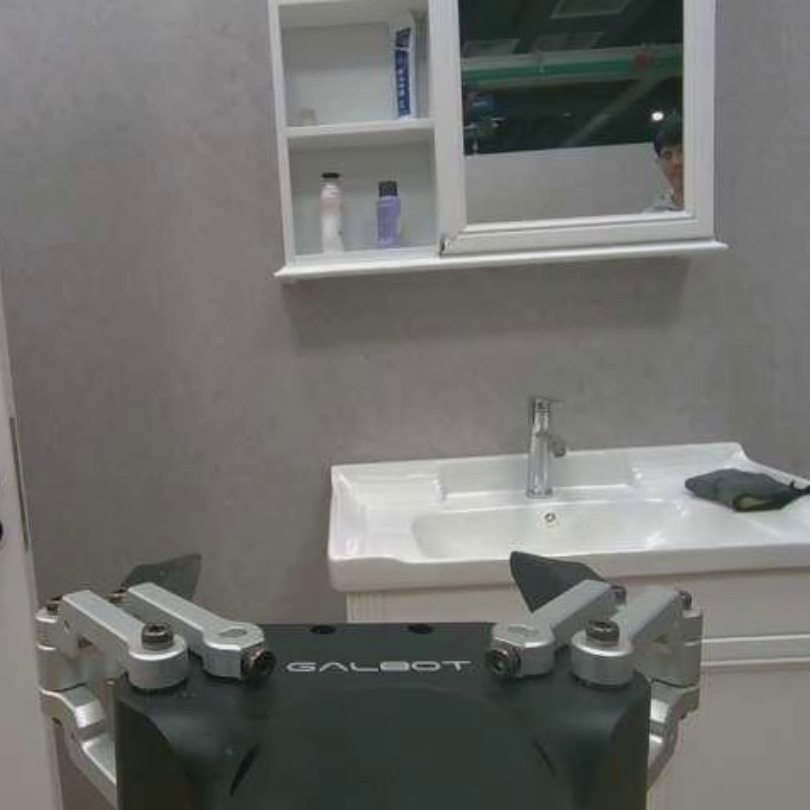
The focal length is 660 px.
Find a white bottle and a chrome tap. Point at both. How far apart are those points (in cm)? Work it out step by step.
White bottle: at (332, 244), depth ≈ 20.3 cm
Chrome tap: at (547, 445), depth ≈ 20.3 cm
Difference in the image plane ≈ 9.0 cm
Depth difference = 20.3 − 20.3 = 0.0 cm
Total distance = √(difference in the image plane² + depth difference²) = √(9.0² + 0.0²) = 9.0 cm
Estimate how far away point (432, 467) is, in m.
0.214
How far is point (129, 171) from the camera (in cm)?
20.4
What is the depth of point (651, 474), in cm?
21.0
